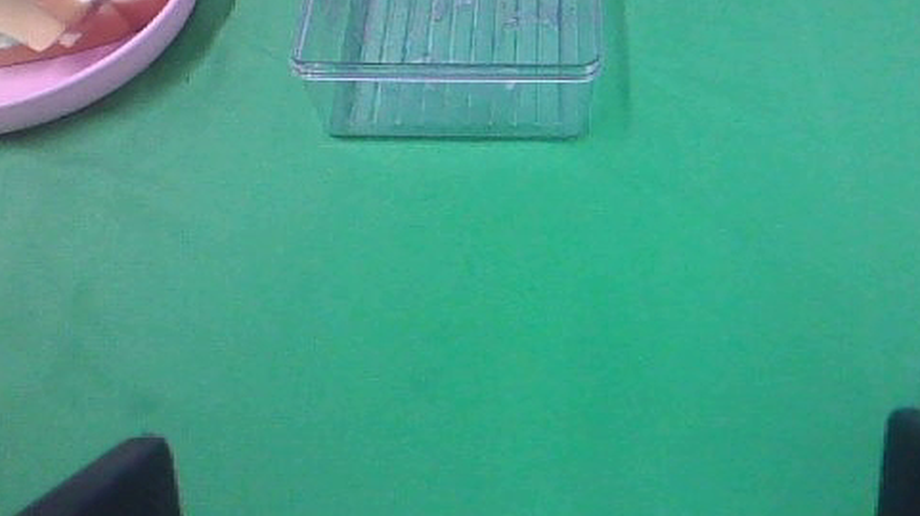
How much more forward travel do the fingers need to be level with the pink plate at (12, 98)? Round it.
13 inches
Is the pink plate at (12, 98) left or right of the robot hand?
left
